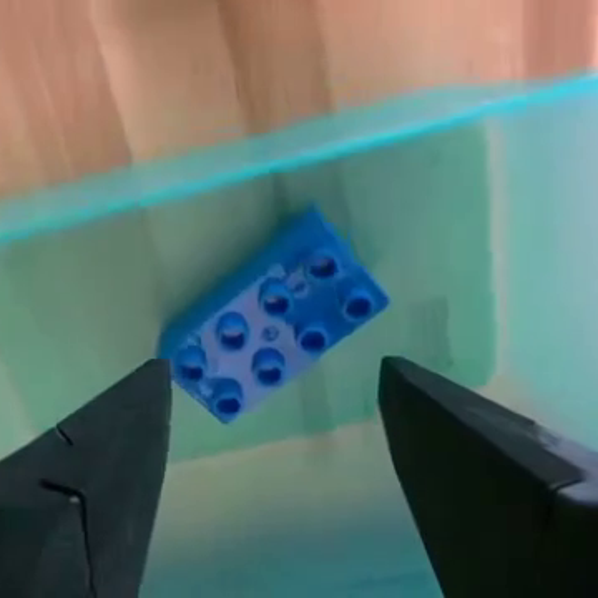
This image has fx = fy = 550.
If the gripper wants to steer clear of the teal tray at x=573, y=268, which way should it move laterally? left
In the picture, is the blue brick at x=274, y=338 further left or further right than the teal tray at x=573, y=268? left
